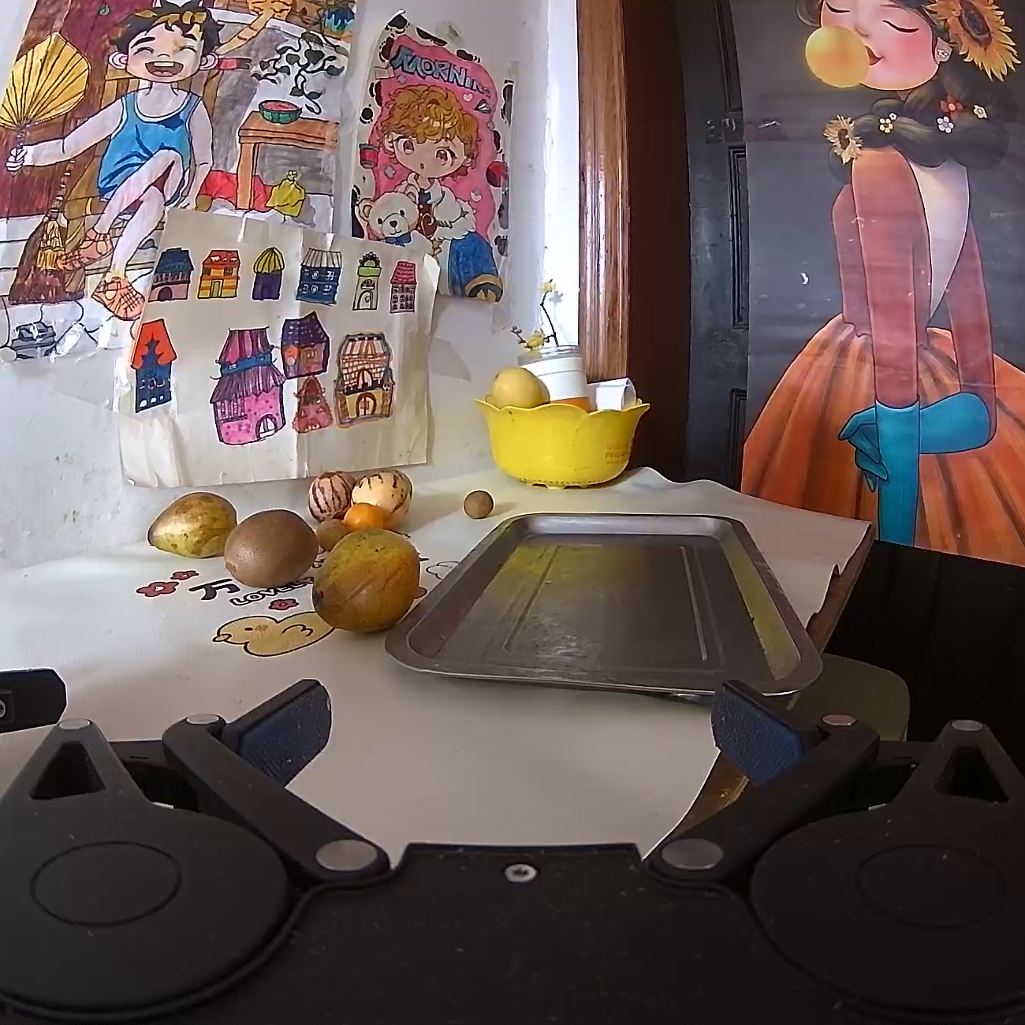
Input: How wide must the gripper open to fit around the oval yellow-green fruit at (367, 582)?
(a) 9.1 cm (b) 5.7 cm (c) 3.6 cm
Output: (b)
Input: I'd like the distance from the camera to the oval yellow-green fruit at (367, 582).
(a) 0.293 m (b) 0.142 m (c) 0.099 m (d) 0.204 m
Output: (a)
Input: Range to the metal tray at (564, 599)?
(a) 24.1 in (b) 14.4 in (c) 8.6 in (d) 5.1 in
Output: (b)
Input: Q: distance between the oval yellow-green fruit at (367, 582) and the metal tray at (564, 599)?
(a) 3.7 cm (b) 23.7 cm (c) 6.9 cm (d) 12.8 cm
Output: (d)
